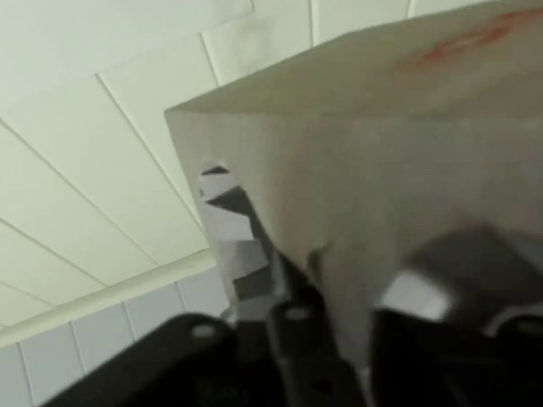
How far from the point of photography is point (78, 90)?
0.477m

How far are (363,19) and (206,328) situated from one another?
1.492ft

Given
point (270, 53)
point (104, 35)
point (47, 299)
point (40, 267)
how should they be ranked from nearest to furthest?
point (104, 35)
point (270, 53)
point (40, 267)
point (47, 299)

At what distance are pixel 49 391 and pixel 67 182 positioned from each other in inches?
17.02

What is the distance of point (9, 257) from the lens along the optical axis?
2.298 ft

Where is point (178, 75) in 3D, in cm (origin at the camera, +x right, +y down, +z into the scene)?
(-7.4, -10.0, 50.9)

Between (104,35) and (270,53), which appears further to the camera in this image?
(270,53)

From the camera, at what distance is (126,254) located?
819 mm

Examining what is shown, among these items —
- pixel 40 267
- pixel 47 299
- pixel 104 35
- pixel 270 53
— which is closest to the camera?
pixel 104 35

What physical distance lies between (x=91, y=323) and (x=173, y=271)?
0.143m

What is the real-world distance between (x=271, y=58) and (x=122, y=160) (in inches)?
6.61

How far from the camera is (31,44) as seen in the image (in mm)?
389

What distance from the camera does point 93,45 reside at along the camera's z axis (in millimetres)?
413

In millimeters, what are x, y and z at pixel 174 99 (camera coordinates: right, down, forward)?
(-81, -86, 537)

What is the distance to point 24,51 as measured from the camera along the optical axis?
394 millimetres

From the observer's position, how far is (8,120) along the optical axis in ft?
1.567

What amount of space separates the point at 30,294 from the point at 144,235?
0.185 meters

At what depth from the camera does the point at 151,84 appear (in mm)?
505

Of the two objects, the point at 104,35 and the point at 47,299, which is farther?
the point at 47,299

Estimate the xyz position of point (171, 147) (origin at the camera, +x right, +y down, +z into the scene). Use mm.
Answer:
(-94, -53, 610)

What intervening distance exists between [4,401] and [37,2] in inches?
27.97

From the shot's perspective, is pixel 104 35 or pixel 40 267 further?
pixel 40 267

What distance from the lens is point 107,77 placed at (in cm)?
47.7
